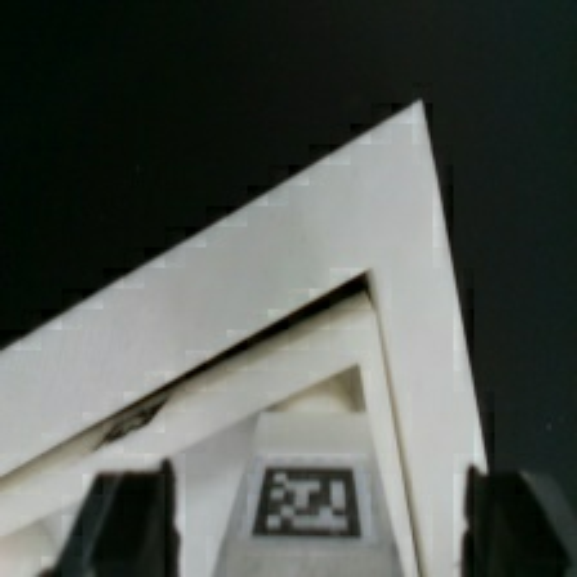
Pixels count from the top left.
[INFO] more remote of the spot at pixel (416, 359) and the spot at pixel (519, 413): the spot at pixel (519, 413)
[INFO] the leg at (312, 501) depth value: 3 inches
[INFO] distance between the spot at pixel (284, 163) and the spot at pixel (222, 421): 2 inches
